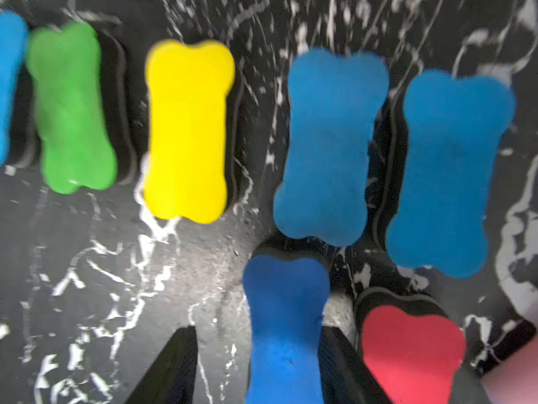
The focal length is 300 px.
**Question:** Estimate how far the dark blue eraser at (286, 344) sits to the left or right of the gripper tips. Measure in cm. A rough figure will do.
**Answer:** Right by 1 cm

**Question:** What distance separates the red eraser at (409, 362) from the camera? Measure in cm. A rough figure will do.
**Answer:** 12 cm

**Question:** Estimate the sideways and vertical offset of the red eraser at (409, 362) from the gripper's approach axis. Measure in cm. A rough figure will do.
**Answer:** Right by 6 cm, down by 3 cm

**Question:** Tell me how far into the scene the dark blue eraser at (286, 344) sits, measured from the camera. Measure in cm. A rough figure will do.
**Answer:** 12 cm

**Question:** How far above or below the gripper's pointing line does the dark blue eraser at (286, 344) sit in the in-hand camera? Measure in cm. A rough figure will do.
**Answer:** Down by 2 cm

